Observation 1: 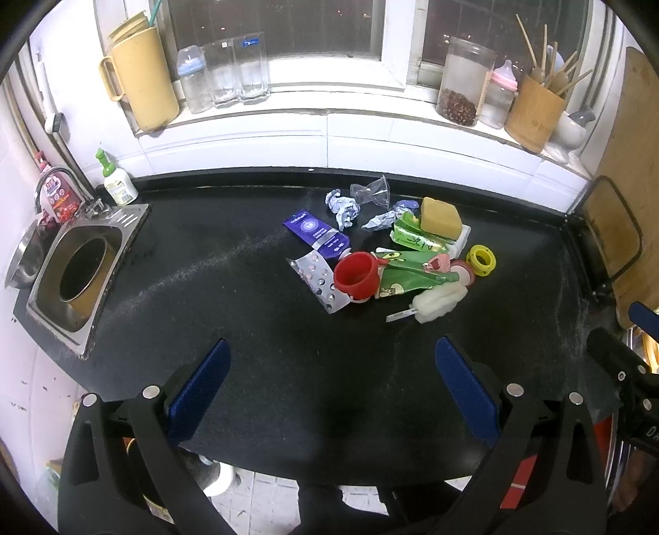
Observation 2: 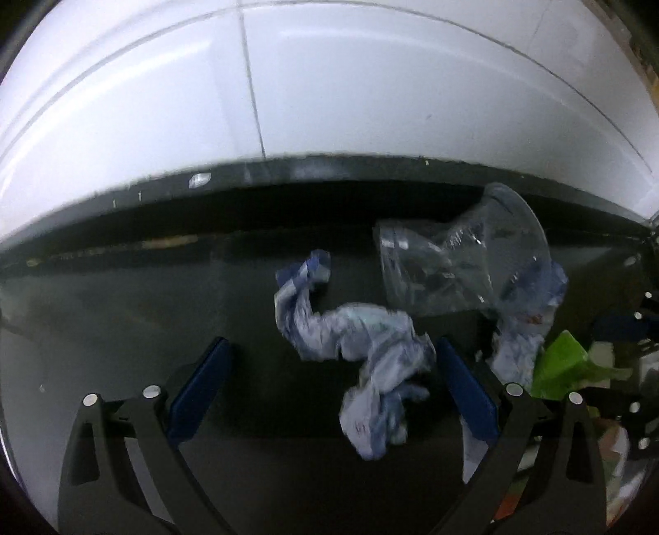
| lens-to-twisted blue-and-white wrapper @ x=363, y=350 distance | 94 millimetres |
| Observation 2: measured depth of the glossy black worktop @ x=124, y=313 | 120 millimetres |
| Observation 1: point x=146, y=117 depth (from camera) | 351 millimetres |
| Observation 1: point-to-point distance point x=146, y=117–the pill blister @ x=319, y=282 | 499 millimetres |
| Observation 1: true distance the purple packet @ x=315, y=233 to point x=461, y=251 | 274 millimetres |
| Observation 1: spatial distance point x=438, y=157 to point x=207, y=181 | 504 millimetres |
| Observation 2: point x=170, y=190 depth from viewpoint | 109 millimetres |
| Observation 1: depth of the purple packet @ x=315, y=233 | 431 millimetres |
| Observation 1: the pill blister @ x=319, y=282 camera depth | 394 millimetres |
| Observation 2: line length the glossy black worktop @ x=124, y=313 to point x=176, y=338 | 47 millimetres |
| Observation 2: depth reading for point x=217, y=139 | 99 millimetres |
